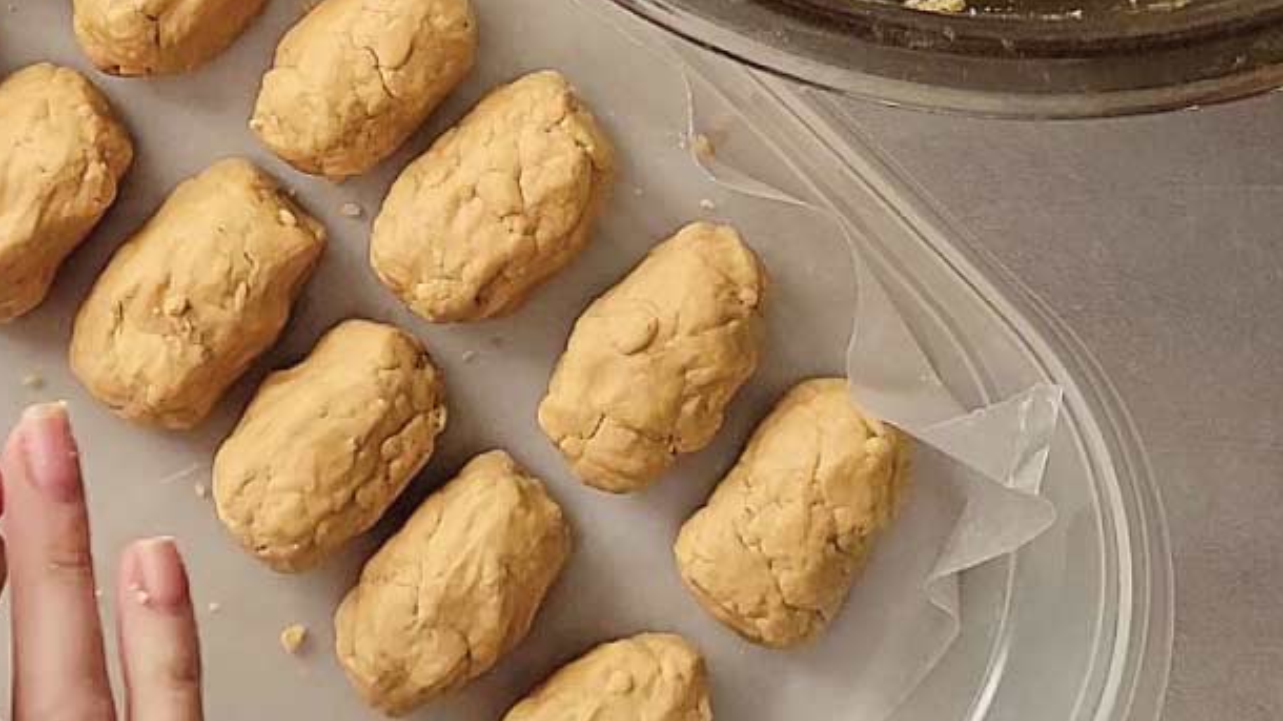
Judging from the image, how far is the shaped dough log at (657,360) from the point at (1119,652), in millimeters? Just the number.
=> 91
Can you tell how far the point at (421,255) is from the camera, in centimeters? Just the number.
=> 52.7
